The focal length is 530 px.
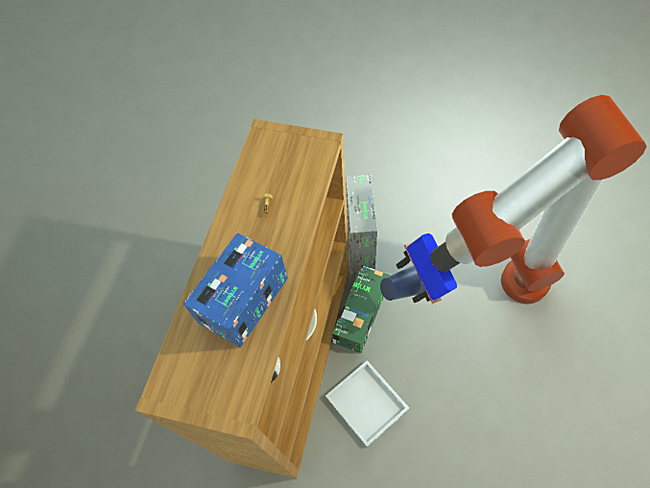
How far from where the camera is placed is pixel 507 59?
5.523ft

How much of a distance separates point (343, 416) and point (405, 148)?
78.3 cm

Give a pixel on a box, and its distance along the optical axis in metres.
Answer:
[361, 222], 1.165 metres

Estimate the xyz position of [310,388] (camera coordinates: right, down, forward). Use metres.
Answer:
(-0.032, 0.329, 1.193)

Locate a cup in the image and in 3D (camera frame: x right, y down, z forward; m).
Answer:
(401, 284), at (0.152, 0.081, 1.032)

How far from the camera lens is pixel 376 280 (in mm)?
1256

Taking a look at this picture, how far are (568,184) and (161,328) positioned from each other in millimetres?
971

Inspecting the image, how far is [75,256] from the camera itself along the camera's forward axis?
4.661 feet

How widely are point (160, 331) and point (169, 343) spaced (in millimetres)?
616

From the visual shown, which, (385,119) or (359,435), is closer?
(359,435)

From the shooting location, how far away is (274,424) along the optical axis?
2.711 ft

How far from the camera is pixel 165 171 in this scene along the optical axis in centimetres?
154.1

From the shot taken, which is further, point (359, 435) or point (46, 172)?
point (46, 172)

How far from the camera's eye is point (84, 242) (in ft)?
4.722

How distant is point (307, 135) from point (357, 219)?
0.328m

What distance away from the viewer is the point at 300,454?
3.690 ft

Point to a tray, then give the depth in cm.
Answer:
(367, 402), 118.2 cm

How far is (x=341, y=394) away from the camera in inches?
47.07

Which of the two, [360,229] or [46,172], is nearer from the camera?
[360,229]

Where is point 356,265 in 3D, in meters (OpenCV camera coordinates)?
(0.078, 0.054, 1.292)
